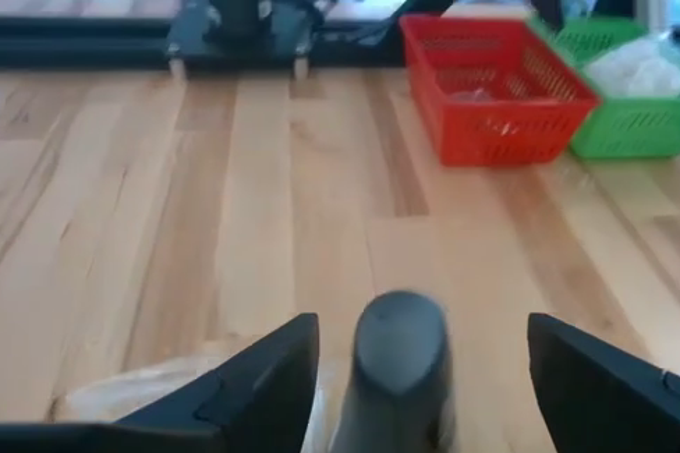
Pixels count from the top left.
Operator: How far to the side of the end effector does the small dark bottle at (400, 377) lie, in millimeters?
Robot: 8 left
